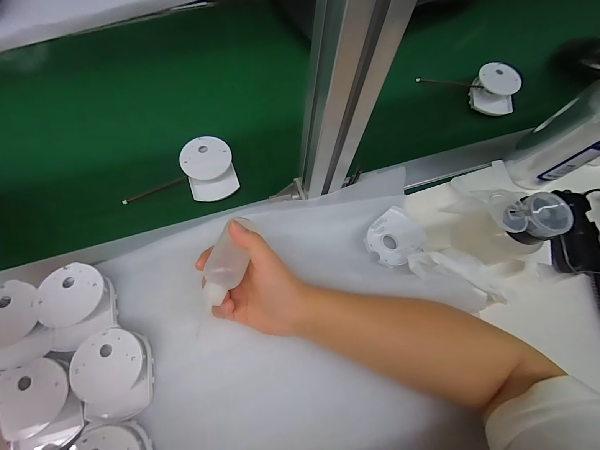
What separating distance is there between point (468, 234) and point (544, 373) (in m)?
0.16

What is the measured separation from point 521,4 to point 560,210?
0.56 m

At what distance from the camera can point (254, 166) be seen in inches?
30.99

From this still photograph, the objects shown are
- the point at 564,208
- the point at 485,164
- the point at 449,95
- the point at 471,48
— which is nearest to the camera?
the point at 564,208

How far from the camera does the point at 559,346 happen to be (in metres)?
0.39

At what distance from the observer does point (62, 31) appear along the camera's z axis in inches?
18.28

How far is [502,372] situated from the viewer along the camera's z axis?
25.0 centimetres

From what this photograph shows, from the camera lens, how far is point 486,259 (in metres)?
0.33

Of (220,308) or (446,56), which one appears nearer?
(220,308)

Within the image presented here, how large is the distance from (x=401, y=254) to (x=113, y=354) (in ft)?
1.05

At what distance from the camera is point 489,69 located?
454 mm

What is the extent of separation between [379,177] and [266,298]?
206mm

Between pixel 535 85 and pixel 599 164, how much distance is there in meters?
0.17

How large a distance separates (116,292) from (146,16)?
0.48m

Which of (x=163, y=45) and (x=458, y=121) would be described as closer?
(x=458, y=121)

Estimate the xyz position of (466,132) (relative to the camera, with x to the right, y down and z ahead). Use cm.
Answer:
(30.1, -16.8, 51.6)

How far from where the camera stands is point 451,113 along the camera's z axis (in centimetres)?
52.5

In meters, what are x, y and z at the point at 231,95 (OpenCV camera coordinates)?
(-0.173, -0.325, 0.710)

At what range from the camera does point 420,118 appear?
58.7 centimetres

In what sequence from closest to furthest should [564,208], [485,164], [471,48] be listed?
[564,208]
[485,164]
[471,48]

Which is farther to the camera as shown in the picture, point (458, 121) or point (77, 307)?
point (458, 121)

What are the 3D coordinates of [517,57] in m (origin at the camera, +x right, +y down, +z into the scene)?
(0.424, -0.327, 0.557)

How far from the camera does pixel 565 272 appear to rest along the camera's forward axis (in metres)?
0.36
